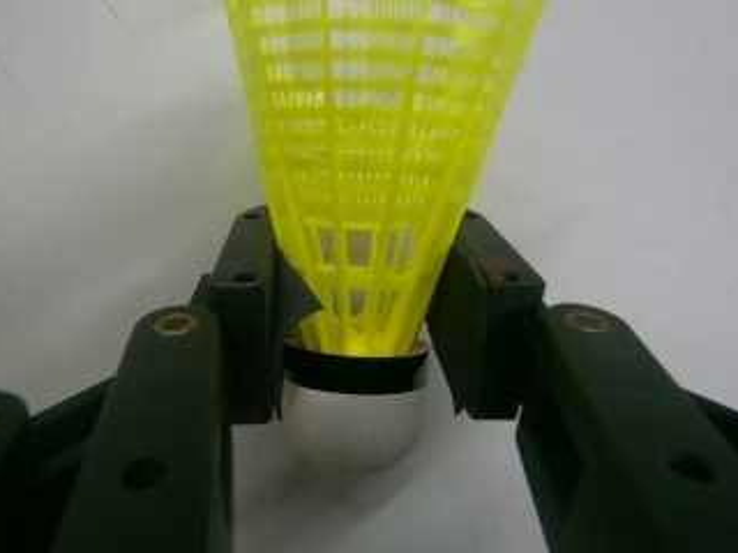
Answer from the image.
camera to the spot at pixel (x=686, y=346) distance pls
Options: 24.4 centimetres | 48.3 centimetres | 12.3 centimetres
12.3 centimetres
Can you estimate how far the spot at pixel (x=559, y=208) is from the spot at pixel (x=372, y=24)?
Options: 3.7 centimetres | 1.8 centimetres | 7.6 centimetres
7.6 centimetres
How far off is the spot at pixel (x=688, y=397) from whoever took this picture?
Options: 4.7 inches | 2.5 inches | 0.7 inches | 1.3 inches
2.5 inches
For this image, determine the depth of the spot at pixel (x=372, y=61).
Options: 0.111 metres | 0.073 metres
0.073 metres
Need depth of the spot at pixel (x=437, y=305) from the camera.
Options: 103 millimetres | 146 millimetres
103 millimetres
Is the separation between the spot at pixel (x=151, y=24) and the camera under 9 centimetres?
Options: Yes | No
No
